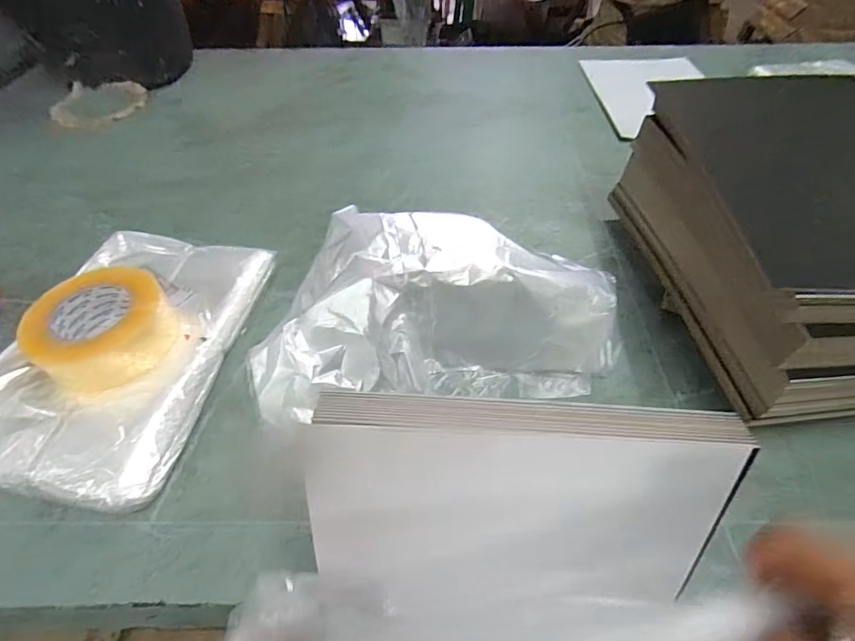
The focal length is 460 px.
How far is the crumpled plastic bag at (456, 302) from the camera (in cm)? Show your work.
Edges: (248, 356), (616, 318)
Physical span ≈ 40.2 cm
Apparent span = √((616 − 248)² + (356 − 318)²) = 370 px
Depth = focal length × physical span ÷ apparent span = 460 × 40.2 ÷ 370 = 50.0 cm
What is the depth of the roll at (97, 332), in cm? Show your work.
Edges: (27, 360), (162, 288)
Physical span ≈ 16.3 cm
Apparent span = √((162 − 27)² + (360 − 288)²) = 153 px
Depth = focal length × physical span ÷ apparent span = 460 × 16.3 ÷ 153 = 49.0 cm
